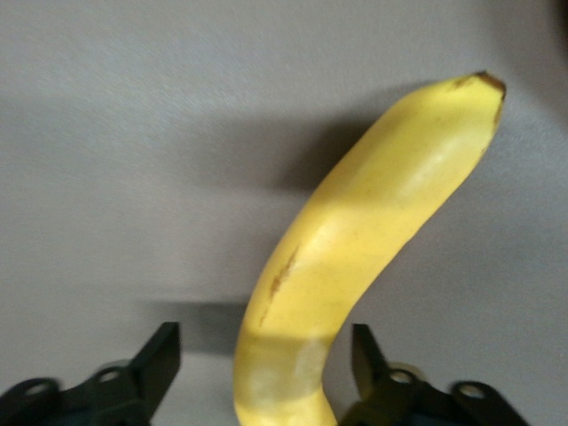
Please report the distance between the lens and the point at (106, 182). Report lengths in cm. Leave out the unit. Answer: 15.3
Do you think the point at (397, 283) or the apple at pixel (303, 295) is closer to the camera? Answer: not in the image
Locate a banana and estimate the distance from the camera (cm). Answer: (373, 232), 11.8 centimeters
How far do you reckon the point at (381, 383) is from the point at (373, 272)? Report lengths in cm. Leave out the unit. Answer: 3.7
